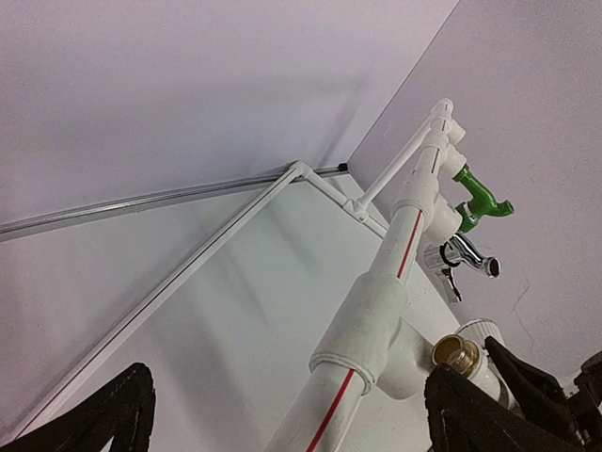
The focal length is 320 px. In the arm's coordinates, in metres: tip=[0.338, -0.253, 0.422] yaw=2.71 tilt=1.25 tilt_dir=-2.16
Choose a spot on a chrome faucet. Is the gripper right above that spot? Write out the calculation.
Chrome faucet: pixel (458, 250)
Going straight down, the gripper lands at: (171, 439)
Offset right in the picture ≈ 0.185 m
Offset up in the picture ≈ 0.141 m
Picture right, in the arm's axes = (cos(yaw), sin(yaw)) = (cos(2.71), sin(2.71)) = (-0.908, 0.418)
Picture up, in the arm's axes = (-sin(yaw), cos(yaw)) = (-0.418, -0.908)
Move = offset right × picture right + offset up × picture up = 0.185 × (-0.908, 0.418) + 0.141 × (-0.418, -0.908) = (-0.227, -0.051) m
Goal = tip + move = (0.338, -0.253) + (-0.227, -0.051) = (0.111, -0.304) m
Length of the move = √((-0.227)² + (-0.051)²) = 0.233 m
Lined up (within 0.02 m)? 0.233 ≥ 0.02, so no
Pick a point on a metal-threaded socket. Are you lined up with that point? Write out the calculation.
Metal-threaded socket: pixel (454, 350)
Going straight down, the gripper lands at: (171, 439)
Offset right in the picture ≈ 0.091 m
Offset up in the picture ≈ 0.022 m
Picture right, in the arm's axes = (cos(yaw), sin(yaw)) = (cos(2.71), sin(2.71)) = (-0.908, 0.418)
Picture up, in the arm's axes = (-sin(yaw), cos(yaw)) = (-0.418, -0.908)
Move = offset right × picture right + offset up × picture up = 0.091 × (-0.908, 0.418) + 0.022 × (-0.418, -0.908) = (-0.092, 0.018) m
Goal = tip + move = (0.338, -0.253) + (-0.092, 0.018) = (0.246, -0.235) m
Length of the move = √((-0.092)² + 0.018²) = 0.094 m
Lined up (within 0.02 m)? 0.094 ≥ 0.02, so no
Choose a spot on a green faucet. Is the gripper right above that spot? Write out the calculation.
Green faucet: pixel (483, 204)
Going straight down, the gripper lands at: (171, 439)
Offset right in the picture ≈ 0.289 m
Offset up in the picture ≈ 0.247 m
Picture right, in the arm's axes = (cos(yaw), sin(yaw)) = (cos(2.71), sin(2.71)) = (-0.908, 0.418)
Picture up, in the arm's axes = (-sin(yaw), cos(yaw)) = (-0.418, -0.908)
Move = offset right × picture right + offset up × picture up = 0.289 × (-0.908, 0.418) + 0.247 × (-0.418, -0.908) = (-0.366, -0.103) m
Goal = tip + move = (0.338, -0.253) + (-0.366, -0.103) = (-0.028, -0.356) m
Length of the move = √((-0.366)² + (-0.103)²) = 0.380 m
Lined up (within 0.02 m)? 0.380 ≥ 0.02, so no
